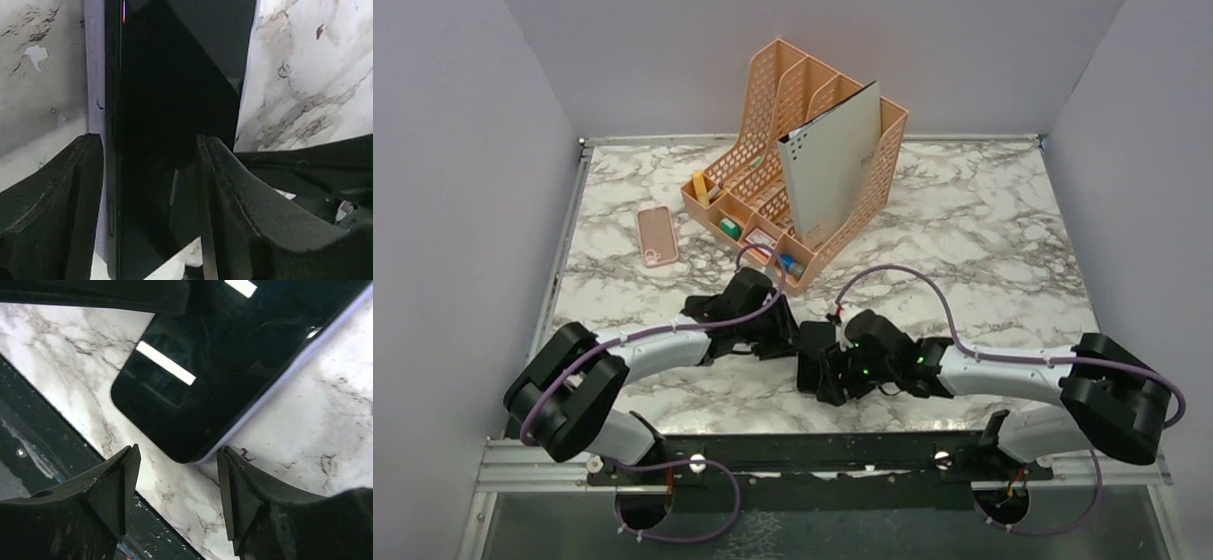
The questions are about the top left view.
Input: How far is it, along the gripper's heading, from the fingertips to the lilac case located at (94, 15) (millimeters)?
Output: 25 millimeters.
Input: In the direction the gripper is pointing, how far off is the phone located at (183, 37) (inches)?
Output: 1.3 inches.
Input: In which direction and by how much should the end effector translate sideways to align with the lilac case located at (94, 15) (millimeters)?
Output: 16 millimeters left.
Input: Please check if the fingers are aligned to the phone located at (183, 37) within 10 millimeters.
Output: Nope.
